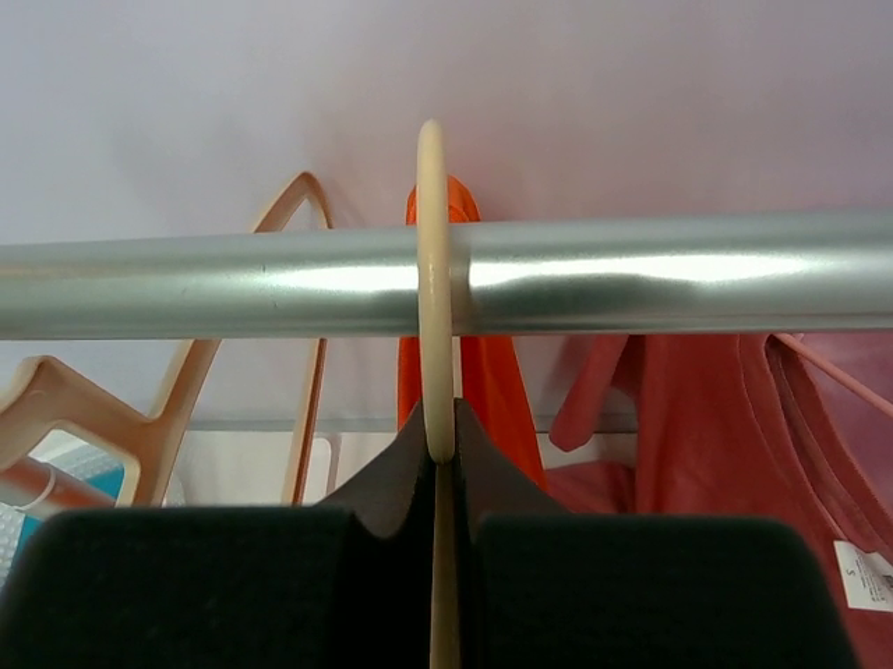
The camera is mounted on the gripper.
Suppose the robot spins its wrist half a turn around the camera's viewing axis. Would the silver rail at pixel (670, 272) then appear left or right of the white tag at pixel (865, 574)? right
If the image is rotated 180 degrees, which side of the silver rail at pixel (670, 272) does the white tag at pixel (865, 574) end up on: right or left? left
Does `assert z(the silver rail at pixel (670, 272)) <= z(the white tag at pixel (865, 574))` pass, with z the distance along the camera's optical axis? yes
